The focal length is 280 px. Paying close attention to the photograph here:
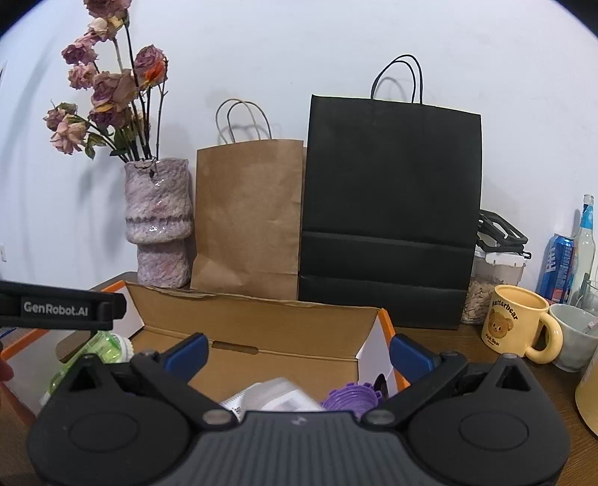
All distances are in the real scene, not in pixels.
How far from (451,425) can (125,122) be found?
1.639 ft

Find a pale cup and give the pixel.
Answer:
(574, 336)

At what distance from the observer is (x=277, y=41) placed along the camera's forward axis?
39.5 centimetres

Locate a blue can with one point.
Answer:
(558, 269)

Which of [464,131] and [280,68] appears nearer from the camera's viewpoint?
[464,131]

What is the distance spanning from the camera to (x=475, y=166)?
1.008ft

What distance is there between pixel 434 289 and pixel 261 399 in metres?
0.30

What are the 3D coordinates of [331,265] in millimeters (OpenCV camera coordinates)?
(43, -6, 387)

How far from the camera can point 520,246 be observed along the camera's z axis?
1.099ft

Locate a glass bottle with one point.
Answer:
[587, 239]

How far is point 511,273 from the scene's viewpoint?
34.1cm

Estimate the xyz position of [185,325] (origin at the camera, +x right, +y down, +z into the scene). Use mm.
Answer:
(-144, 69, 323)

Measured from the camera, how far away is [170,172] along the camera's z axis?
1.355 feet

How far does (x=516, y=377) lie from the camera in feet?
0.22

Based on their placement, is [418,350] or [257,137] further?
[257,137]

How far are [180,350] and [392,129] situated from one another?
14.19 inches

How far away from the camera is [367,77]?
0.39m

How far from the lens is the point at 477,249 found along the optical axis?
346 millimetres

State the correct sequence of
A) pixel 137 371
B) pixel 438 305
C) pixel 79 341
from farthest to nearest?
pixel 438 305
pixel 79 341
pixel 137 371

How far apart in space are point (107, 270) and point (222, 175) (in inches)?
18.03

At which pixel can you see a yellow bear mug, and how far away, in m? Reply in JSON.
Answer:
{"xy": [514, 321], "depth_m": 0.280}
